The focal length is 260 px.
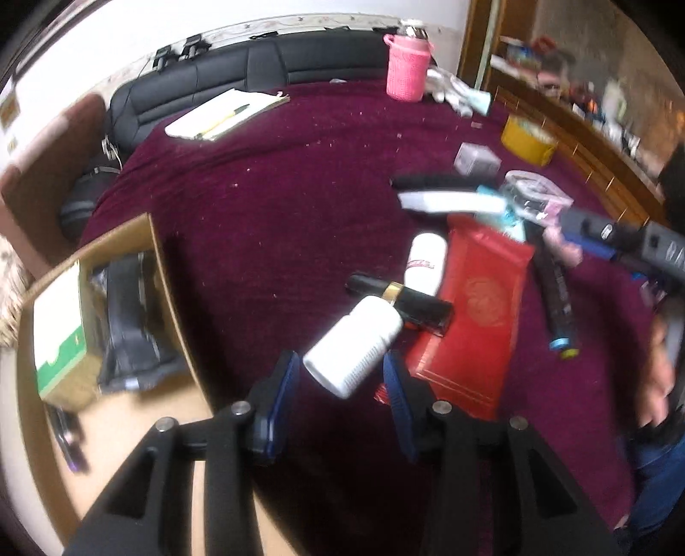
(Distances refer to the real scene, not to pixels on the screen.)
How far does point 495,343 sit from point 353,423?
10.2cm

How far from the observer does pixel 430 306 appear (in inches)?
5.85

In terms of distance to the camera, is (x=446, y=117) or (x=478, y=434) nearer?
(x=478, y=434)

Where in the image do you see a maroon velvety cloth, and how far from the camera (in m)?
[265, 205], 0.240 m

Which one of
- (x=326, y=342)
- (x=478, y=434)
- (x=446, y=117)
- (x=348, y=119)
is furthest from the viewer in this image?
(x=446, y=117)

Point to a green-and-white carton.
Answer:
[58, 333]

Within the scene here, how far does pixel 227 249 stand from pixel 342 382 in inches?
5.89

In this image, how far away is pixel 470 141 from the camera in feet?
1.140

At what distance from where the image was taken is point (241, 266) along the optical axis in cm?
20.1

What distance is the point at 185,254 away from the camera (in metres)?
0.205

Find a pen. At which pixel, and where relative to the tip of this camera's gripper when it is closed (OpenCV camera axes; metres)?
[239,110], offset (-0.184, -0.355, 0.239)

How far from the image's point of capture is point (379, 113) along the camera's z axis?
375mm

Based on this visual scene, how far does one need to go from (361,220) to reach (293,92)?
412 mm

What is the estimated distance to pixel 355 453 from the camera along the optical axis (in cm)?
13.4

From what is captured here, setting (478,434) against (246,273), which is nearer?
(478,434)

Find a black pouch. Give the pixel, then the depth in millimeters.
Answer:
[131, 326], 123 millimeters

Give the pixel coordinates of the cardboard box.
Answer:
[167, 301]

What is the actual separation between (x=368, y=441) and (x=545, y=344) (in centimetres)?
16.7

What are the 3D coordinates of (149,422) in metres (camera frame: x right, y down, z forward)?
(-0.129, 0.091, 0.124)

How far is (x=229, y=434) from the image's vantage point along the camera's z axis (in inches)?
2.39

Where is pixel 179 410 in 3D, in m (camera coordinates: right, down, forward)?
(-0.106, 0.080, 0.134)

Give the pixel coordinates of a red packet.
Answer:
(474, 307)

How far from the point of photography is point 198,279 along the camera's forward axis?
7.58 inches
